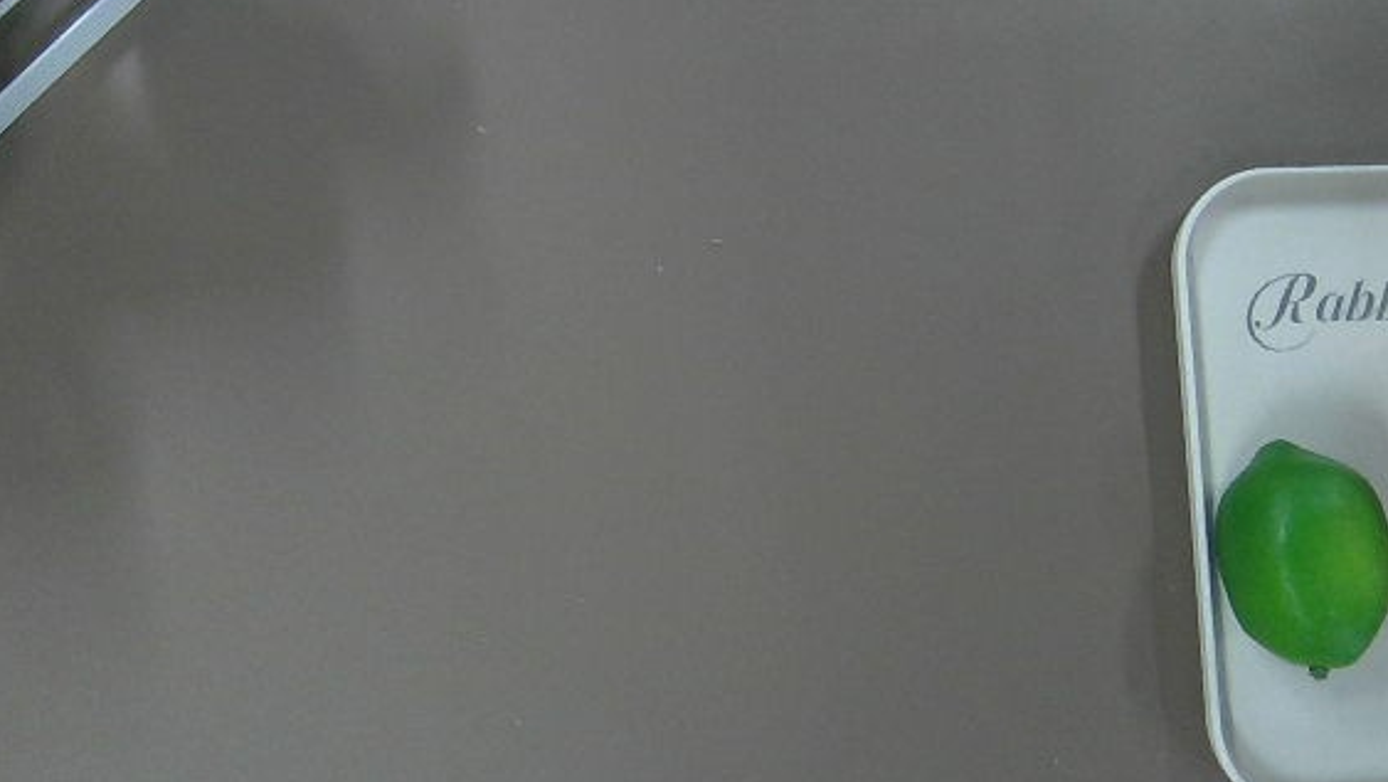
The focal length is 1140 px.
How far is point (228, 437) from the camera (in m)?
0.379
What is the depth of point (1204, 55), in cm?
41.3
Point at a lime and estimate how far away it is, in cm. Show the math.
Position in the image: (1305, 556)
Opposite edges: (1257, 642), (1351, 469)
Size in the image = √((1351 − 1257)² + (642 − 469)²) = 197 px
Real size ≈ 6.2 cm
Depth = focal length × real size ÷ size in the image = 1140 × 6.2 ÷ 197 = 35.9 cm
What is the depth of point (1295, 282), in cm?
40.5
